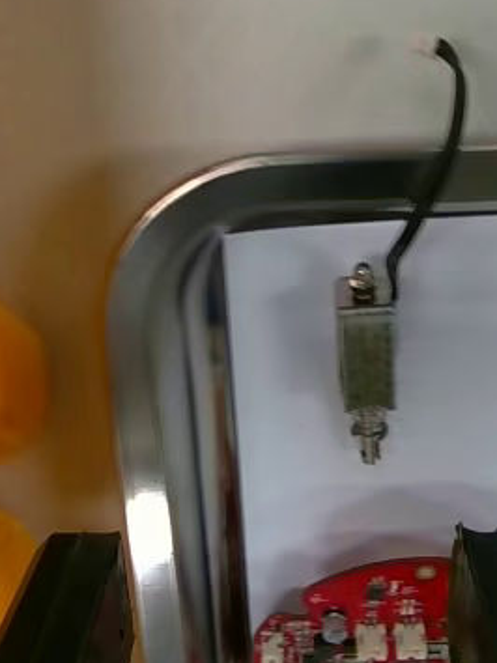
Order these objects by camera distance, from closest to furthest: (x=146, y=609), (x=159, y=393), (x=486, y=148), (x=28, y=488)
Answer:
(x=486, y=148), (x=159, y=393), (x=146, y=609), (x=28, y=488)

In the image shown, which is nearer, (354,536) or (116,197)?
(116,197)

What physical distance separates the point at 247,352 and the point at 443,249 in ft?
0.19

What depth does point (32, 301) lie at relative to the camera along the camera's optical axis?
19.0cm

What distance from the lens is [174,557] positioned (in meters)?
0.19

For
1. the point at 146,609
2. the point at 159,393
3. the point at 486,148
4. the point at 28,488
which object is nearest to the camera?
the point at 486,148

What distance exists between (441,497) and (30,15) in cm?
16.6

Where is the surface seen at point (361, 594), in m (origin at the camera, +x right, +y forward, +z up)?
(0.031, 0.212, -0.071)

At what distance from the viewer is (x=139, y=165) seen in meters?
0.17

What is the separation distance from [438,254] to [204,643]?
124mm

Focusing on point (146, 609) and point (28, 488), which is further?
point (28, 488)

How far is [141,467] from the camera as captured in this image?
17.5 cm

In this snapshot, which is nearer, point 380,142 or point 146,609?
point 380,142

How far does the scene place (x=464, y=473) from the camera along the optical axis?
0.692 feet

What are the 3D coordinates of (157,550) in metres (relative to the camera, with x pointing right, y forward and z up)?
(-0.021, 0.185, -0.051)

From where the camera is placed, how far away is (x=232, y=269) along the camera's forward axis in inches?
7.21

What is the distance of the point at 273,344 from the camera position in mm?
193

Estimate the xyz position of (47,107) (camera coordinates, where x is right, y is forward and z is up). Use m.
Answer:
(-0.047, 0.168, 0.052)

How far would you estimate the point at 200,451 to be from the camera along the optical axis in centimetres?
19.8

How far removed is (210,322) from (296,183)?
0.05 m

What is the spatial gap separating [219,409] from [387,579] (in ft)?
0.21

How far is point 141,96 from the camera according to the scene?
16.7cm

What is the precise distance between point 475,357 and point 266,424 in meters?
0.06
